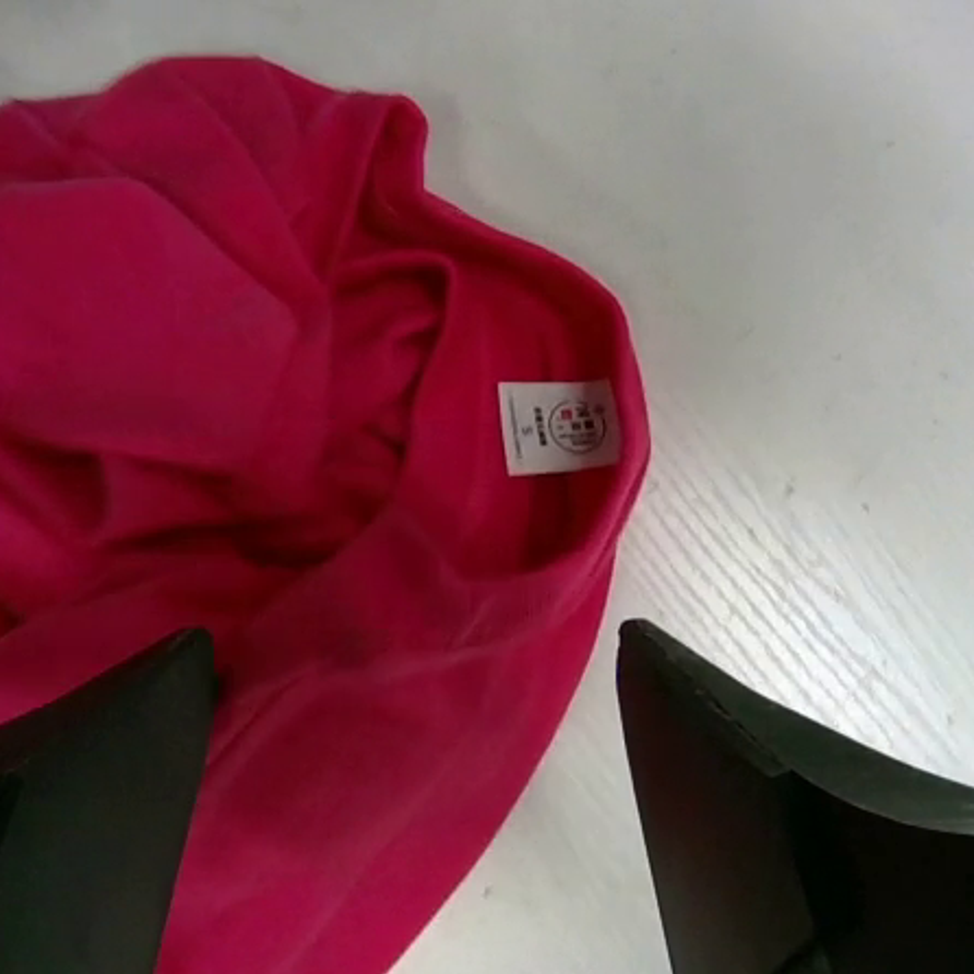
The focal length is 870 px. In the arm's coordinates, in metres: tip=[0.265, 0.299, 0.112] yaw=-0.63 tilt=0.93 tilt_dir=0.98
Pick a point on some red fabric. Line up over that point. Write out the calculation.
Red fabric: at (186, 392)
Going straight down, the gripper lands at: (433, 625)
Error right in the picture ≈ -0.054 m
Error up in the picture ≈ 0.054 m
Picture right, in the arm's axes = (cos(yaw), sin(yaw)) = (cos(-0.63), sin(-0.63)) = (0.808, -0.589)
Picture up, in the arm's axes = (-sin(yaw), cos(yaw)) = (0.589, 0.808)
Move = error right · picture right + error up · picture up = -0.054 · (0.808, -0.589) + 0.054 · (0.589, 0.808) = (-0.012, 0.075) m
Target = tip + move = (0.265, 0.299) + (-0.012, 0.075) = (0.253, 0.374) m
Distance to move = √((-0.012)² + 0.075²) = 0.076 m
Already lined up (within 0.02 m)? 0.076 ≥ 0.02, so no
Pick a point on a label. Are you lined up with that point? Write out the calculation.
Label: at (560, 426)
Going straight down, the gripper lands at: (433, 625)
Error right in the picture ≈ 0.032 m
Error up in the picture ≈ 0.049 m
Picture right, in the arm's axes = (cos(yaw), sin(yaw)) = (cos(-0.63), sin(-0.63)) = (0.808, -0.589)
Picture up, in the arm's axes = (-sin(yaw), cos(yaw)) = (0.589, 0.808)
Move = error right · picture right + error up · picture up = 0.032 · (0.808, -0.589) + 0.049 · (0.589, 0.808) = (0.055, 0.021) m
Target = tip + move = (0.265, 0.299) + (0.055, 0.021) = (0.320, 0.320) m
Distance to move = √(0.055² + 0.021²) = 0.059 m
Lined up (within 0.02 m)? 0.059 ≥ 0.02, so no
